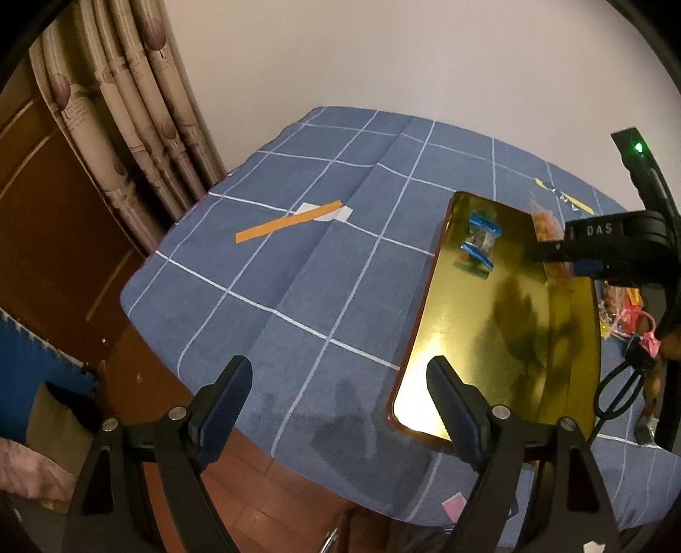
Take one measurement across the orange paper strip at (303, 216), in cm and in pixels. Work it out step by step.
Actual span: about 14.8 cm
Opposite edges: (235, 238), (342, 204)
Span in pixels = sqrt((342 - 235)^2 + (238 - 204)^2) = 112 px
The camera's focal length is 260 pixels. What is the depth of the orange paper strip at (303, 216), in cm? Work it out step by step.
Distance = focal length * actual span / span in pixels = 260 * 14.8 / 112 = 34.4 cm
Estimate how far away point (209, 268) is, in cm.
30.1
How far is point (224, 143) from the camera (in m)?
0.822
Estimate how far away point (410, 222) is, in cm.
30.9
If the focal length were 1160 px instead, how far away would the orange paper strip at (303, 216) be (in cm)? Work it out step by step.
Distance = focal length * actual span / span in pixels = 1160 * 14.8 / 112 = 153.3 cm
